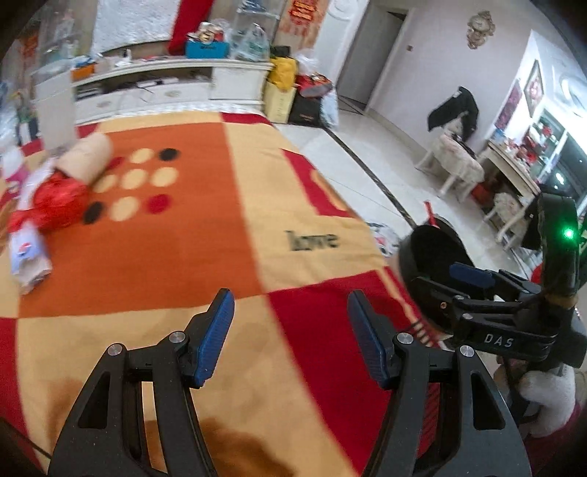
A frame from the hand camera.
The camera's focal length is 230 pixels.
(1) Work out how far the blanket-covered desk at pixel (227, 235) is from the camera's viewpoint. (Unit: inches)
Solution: 8.1 inches
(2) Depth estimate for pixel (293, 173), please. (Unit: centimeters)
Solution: 30.4 centimeters
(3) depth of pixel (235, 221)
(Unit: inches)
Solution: 8.6 inches
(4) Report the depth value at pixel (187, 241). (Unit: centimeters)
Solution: 18.8 centimeters
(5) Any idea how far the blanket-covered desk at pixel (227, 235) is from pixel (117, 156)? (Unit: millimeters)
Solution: 220 millimeters
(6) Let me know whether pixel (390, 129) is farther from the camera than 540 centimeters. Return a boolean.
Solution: false
